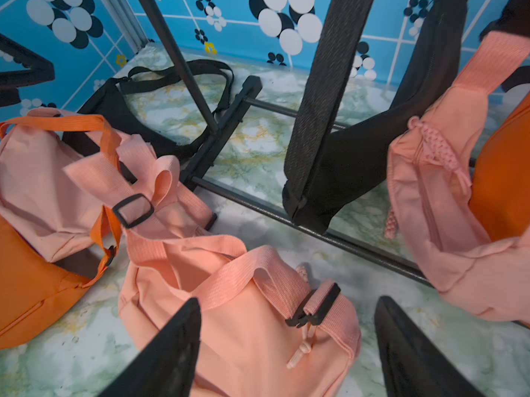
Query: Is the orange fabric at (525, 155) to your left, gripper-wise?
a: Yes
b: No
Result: b: No
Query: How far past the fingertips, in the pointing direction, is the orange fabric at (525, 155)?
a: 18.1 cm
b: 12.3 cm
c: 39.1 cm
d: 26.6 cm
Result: a: 18.1 cm
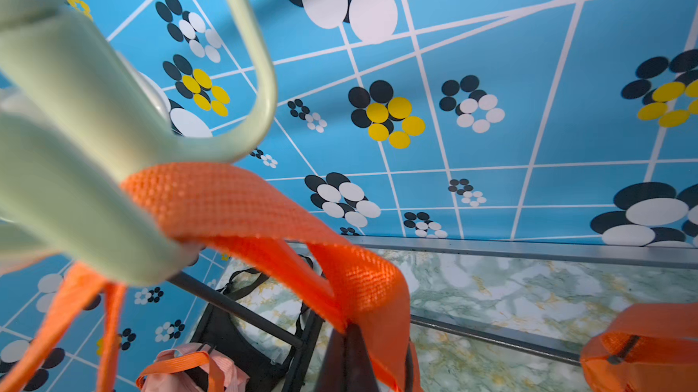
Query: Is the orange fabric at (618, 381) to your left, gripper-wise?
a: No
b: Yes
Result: a: No
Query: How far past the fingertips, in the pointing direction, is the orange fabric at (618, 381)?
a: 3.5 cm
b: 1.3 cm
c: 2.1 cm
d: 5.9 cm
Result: d: 5.9 cm
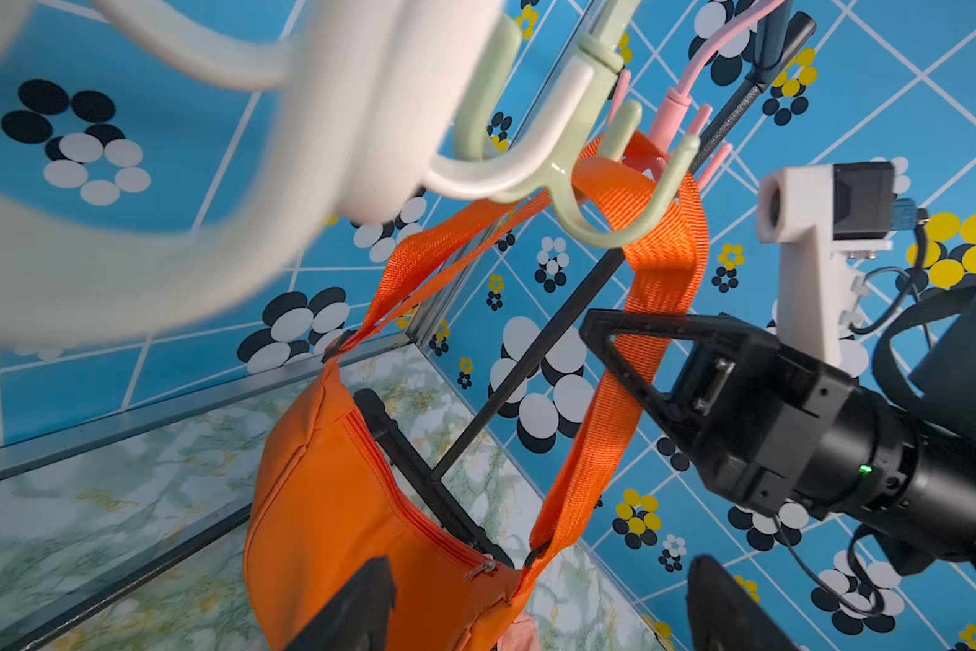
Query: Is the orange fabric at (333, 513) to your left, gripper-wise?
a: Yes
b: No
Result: a: Yes
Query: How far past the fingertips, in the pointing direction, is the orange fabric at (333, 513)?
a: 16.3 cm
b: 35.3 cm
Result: a: 16.3 cm
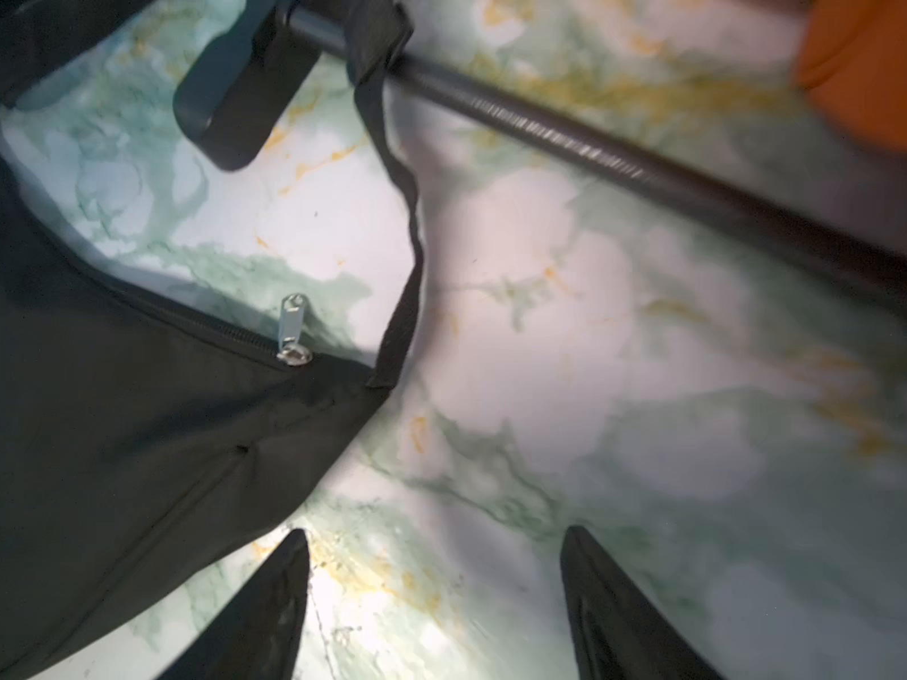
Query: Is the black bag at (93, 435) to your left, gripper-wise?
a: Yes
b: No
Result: a: Yes
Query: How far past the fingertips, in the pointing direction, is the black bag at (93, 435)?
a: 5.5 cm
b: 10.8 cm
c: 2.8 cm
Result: a: 5.5 cm
